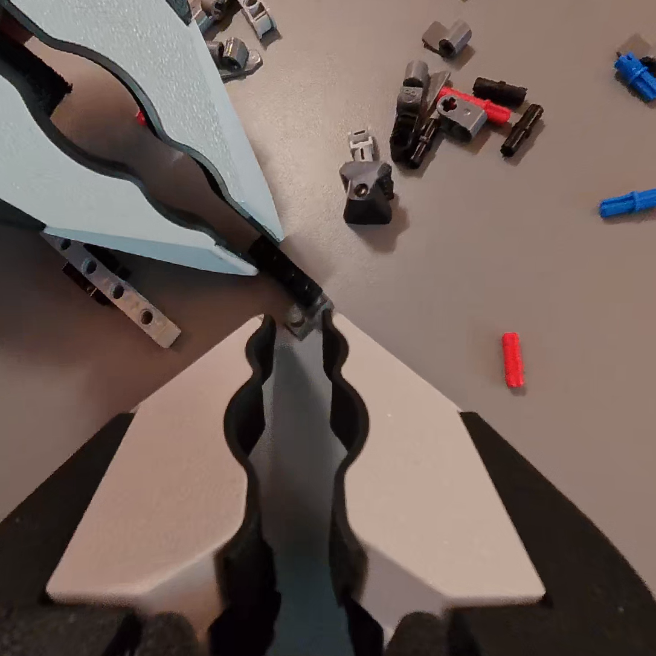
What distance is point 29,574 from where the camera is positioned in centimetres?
6.0

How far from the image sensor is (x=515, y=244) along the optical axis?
0.154 m

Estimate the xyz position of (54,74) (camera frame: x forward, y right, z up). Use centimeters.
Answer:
(13.8, -7.8, 7.0)

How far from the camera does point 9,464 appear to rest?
0.169m

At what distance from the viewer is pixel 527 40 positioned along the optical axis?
6.73 inches

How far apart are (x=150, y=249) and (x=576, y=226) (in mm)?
125

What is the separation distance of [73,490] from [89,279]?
11.9cm

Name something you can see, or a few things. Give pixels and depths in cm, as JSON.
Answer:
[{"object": "red pin", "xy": [512, 359], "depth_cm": 14.1}, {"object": "plate", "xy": [286, 272], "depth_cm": 16.0}]

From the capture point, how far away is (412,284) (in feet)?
0.516

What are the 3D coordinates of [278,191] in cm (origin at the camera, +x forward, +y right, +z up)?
(17.5, -1.8, 4.7)

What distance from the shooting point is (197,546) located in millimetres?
65

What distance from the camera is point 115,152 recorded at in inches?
7.65

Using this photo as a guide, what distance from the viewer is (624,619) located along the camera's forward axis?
0.199ft
